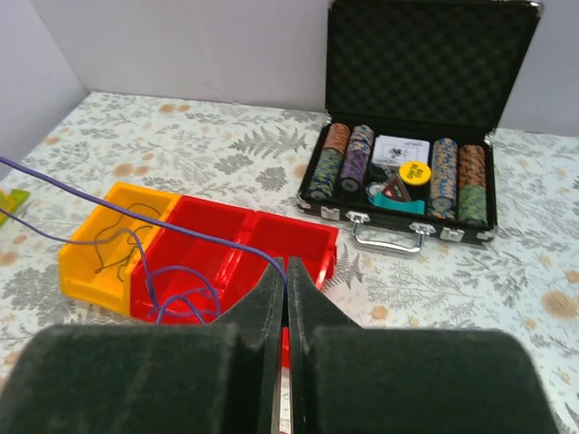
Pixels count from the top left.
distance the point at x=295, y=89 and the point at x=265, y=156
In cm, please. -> ~16.6cm.
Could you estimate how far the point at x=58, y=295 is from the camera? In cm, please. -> ~53.6cm.
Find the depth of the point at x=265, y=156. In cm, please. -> ~68.6cm.
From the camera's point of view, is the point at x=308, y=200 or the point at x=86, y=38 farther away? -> The point at x=86, y=38.
